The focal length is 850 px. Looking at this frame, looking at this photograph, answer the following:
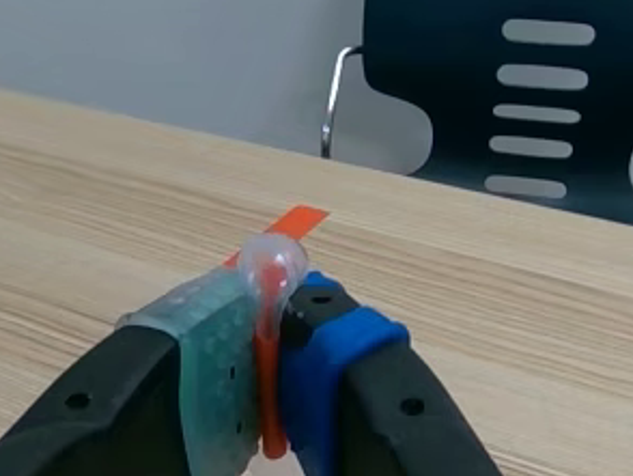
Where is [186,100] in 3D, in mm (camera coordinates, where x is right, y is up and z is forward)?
(-167, 176, 1108)

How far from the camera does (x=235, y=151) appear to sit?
0.53m

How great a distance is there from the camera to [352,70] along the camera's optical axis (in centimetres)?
107.1

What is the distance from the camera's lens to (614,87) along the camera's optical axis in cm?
95.8

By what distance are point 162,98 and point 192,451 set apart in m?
1.04

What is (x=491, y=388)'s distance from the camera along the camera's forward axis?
322 millimetres

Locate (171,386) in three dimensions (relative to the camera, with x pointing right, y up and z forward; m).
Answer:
(-0.017, -0.017, 0.096)

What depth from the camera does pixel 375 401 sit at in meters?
0.09

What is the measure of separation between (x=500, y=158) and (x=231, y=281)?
0.97m

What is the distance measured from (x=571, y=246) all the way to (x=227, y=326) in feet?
1.12

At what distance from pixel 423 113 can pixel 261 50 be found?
223 mm

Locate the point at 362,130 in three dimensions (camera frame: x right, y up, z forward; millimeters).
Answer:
(62, 141, 1124)

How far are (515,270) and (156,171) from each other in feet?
0.72

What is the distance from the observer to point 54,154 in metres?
0.52

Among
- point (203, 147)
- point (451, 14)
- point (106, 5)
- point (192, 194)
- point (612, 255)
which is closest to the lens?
point (612, 255)

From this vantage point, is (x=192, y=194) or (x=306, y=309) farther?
(x=192, y=194)

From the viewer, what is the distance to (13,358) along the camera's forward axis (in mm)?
337

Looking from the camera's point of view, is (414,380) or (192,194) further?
(192,194)

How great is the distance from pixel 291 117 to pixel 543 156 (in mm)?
330

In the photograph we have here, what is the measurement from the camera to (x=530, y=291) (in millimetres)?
383

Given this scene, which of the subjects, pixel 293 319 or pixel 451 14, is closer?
pixel 293 319

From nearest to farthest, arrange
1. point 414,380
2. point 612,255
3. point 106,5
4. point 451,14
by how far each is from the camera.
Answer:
1. point 414,380
2. point 612,255
3. point 451,14
4. point 106,5

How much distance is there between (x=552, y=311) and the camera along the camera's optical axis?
36.8cm
